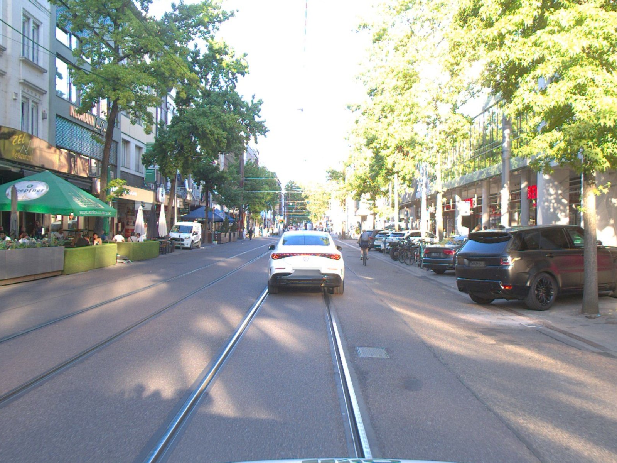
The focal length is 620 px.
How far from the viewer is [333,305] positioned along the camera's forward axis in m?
13.2

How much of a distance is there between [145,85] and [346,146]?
33.9 metres

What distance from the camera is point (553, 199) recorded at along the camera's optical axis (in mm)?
24227

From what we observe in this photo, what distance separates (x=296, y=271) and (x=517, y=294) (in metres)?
4.75

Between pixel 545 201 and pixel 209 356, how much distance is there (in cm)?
1986

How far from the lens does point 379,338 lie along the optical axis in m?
8.98

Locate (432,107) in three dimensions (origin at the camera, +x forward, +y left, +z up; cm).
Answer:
(2681, -534, 511)

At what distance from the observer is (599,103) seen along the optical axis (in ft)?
37.8

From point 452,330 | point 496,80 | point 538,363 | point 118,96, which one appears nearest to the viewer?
point 538,363

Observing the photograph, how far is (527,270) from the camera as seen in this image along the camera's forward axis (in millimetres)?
12986

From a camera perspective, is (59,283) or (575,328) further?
(59,283)

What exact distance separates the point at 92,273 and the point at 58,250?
173cm

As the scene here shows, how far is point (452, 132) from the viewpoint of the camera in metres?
27.5

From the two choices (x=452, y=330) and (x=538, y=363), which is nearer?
(x=538, y=363)

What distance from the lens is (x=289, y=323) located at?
10298 mm

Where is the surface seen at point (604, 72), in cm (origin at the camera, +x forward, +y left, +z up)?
(1245, -596, 306)

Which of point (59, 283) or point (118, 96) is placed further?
point (118, 96)

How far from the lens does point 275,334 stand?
9.12 meters

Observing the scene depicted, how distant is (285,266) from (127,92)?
14.4 metres

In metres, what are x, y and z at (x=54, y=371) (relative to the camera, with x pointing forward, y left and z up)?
(6.76, 2.74, -1.44)

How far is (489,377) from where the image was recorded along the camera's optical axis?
6.73 metres

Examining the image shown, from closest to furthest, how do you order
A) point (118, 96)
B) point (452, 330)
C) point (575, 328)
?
1. point (452, 330)
2. point (575, 328)
3. point (118, 96)

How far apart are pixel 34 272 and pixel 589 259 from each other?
15060mm
